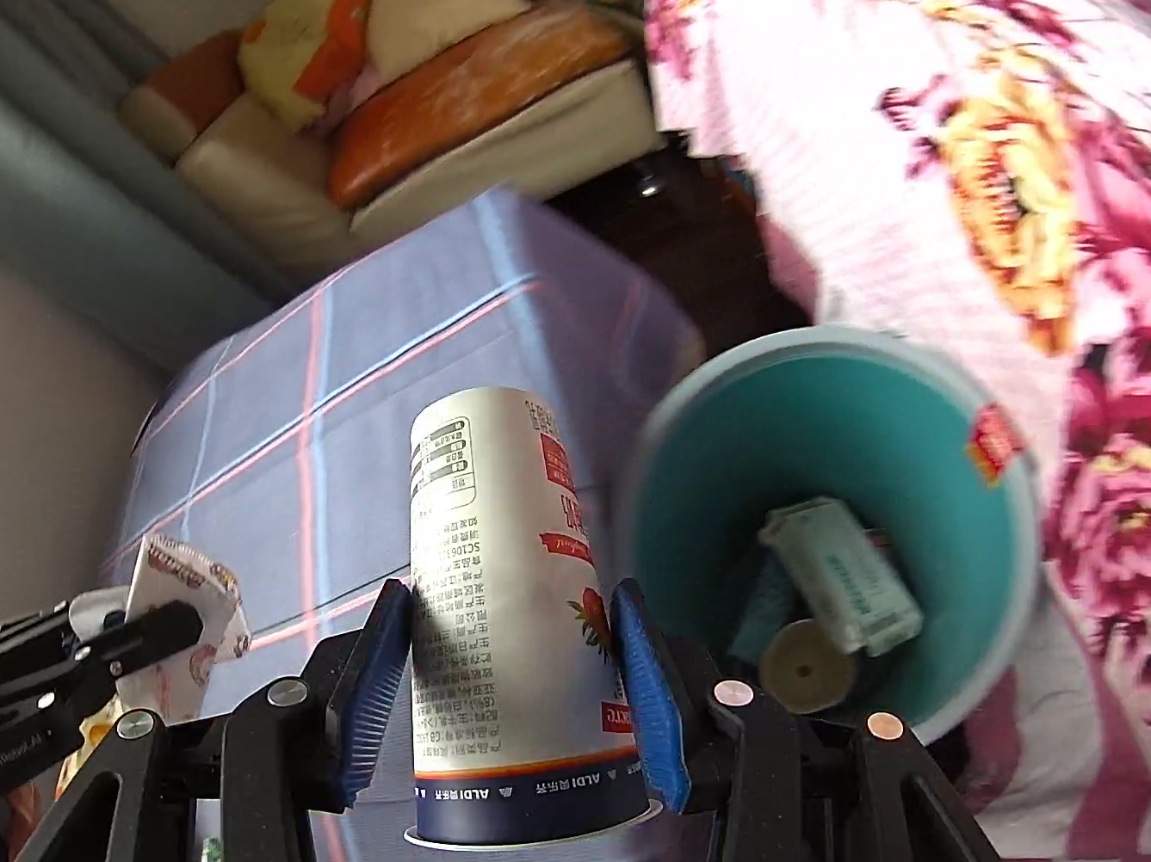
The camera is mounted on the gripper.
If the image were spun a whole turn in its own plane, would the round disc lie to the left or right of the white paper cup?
right

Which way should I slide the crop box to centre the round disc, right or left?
right

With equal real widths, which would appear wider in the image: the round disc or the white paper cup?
the white paper cup

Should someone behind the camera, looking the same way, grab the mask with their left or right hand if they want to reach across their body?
right

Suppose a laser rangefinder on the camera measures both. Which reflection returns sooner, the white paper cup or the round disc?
the white paper cup

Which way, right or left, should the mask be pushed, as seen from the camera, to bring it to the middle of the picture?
right

